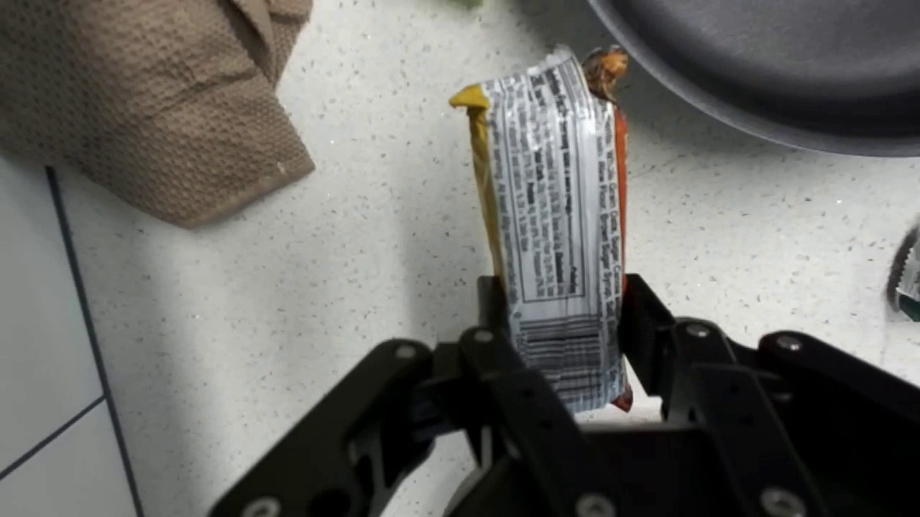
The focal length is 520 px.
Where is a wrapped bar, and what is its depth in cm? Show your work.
Pixel: (557, 201)
Edges: (526, 70), (611, 401)
Size in pixels = sqrt((611 - 526)^2 + (401 - 70)^2) = 342 px
True size: about 10.3 cm
Depth = focal length * true size / size in pixels = 520 * 10.3 / 342 = 15.7 cm
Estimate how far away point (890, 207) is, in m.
0.256
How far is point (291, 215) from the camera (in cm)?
29.8
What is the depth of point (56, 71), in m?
0.239
